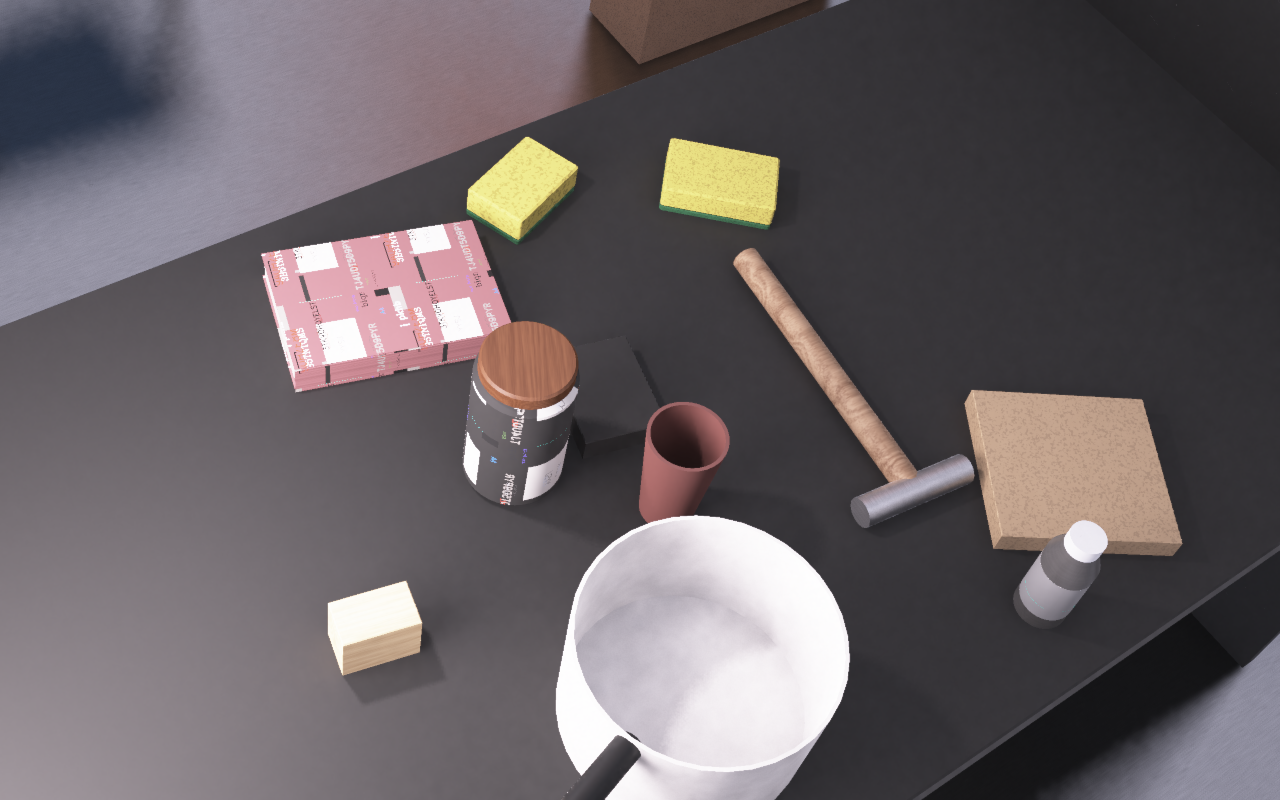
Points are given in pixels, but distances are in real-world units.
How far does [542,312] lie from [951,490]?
0.388 m

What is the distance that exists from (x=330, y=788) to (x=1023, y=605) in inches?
22.31

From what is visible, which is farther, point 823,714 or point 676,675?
point 676,675

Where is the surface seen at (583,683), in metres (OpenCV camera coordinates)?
(-0.038, 0.193, 1.094)

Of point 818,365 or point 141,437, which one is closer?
point 141,437

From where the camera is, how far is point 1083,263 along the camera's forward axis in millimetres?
1563

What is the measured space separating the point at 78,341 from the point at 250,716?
373 mm

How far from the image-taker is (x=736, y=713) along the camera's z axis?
1221mm

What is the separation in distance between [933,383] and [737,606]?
1.031 feet

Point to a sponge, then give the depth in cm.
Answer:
(720, 184), 150.8 cm

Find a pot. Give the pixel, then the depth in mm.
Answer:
[698,665], 1240 mm

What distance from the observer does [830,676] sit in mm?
1169

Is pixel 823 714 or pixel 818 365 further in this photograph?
pixel 818 365

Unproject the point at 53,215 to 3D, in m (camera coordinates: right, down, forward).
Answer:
(-0.793, -0.249, 2.171)

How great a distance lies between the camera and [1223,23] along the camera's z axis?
5.469ft

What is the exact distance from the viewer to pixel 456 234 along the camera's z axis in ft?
4.670

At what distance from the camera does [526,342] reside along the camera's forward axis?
1.215 meters

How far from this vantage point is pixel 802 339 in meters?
1.422

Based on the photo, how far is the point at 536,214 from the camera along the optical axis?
1463 millimetres
